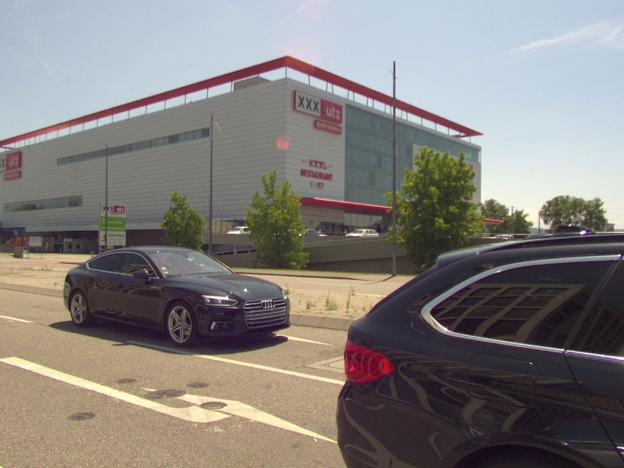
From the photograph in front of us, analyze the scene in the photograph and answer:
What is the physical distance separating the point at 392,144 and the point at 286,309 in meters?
24.1

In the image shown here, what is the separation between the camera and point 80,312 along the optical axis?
9.33 meters

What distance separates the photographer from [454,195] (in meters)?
35.0

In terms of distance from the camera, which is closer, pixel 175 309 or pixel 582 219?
pixel 582 219

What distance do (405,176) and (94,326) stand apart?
1097 inches

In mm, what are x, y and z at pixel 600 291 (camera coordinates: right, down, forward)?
(1033, 202, 2128)

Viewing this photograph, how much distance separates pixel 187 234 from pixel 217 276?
142ft

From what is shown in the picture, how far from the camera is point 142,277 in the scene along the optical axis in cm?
819

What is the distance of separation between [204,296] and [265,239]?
37366 millimetres

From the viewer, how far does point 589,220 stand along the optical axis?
108 inches

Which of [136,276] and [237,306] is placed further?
[136,276]

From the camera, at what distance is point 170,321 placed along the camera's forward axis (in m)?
7.72

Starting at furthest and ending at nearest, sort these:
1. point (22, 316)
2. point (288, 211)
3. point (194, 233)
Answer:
point (194, 233) → point (288, 211) → point (22, 316)

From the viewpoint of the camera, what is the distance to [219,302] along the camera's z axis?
7.42 metres

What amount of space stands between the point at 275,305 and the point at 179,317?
137 cm

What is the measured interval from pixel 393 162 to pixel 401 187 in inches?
191

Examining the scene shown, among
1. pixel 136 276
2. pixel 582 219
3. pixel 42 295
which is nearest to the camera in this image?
pixel 582 219

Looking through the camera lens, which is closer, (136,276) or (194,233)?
(136,276)

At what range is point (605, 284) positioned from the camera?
2166 millimetres

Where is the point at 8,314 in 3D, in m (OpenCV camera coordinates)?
(-6.41, 1.66, 11.21)

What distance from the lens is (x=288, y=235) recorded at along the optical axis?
42.1 metres

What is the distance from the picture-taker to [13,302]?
536 inches

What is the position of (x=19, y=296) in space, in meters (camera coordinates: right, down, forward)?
(-8.43, 1.76, 15.32)
